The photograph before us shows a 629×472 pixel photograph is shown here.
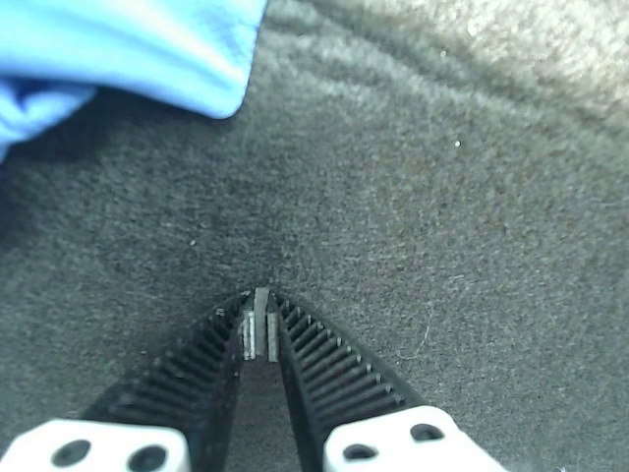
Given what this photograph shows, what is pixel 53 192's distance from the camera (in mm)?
120

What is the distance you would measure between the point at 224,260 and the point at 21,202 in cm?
5.6

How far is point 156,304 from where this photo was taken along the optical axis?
0.14 meters

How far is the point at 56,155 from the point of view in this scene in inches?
4.63

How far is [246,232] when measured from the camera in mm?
134

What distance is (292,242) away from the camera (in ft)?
0.46

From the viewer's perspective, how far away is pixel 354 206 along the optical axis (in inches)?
5.51

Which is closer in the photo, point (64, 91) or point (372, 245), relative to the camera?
point (64, 91)

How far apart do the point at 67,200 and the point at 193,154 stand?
0.118 ft

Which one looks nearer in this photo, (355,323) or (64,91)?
(64,91)

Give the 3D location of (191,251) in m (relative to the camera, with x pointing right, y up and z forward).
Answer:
(-0.037, -0.006, 0.133)

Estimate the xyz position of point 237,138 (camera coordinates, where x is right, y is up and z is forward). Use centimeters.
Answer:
(-2.1, 2.6, 12.4)

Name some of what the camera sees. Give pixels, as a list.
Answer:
- light blue shirt (128,40)

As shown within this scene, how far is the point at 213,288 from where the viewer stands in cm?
13.8

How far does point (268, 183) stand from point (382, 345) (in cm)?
7.3

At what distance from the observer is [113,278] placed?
0.13 m

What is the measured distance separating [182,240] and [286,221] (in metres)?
0.03
